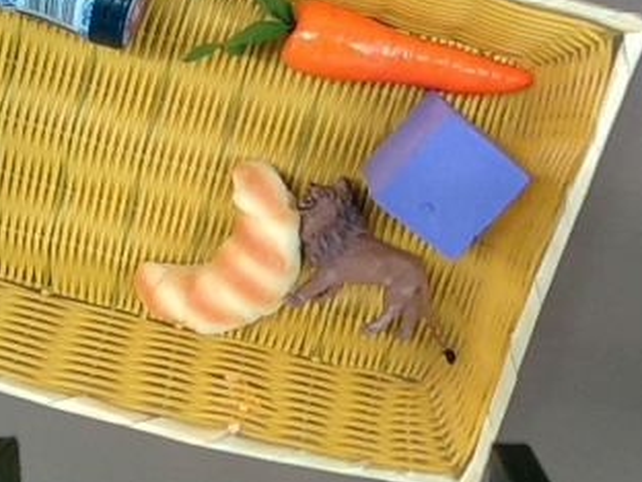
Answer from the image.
[request] Which one is deeper in the image, the surface at (620, 40) or the surface at (42, 410)? Answer in JSON.
[reply] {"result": "surface at (42, 410)"}
[request] Which one is deeper in the image, the surface at (91, 7) or the surface at (188, 242)? Answer in JSON.
[reply] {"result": "surface at (188, 242)"}
[request] how far away is the surface at (293, 75) from the camera in this shot
In mm, please. A rough figure will do. Answer in JSON.
[reply] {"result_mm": 459}
[request] How far is the surface at (182, 81) from me, looking through this camera in mm? A rough figure will do. Answer in JSON.
[reply] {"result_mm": 461}
[request] please estimate depth for the surface at (490, 336)
In mm, please. A rough figure will do. Answer in JSON.
[reply] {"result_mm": 470}
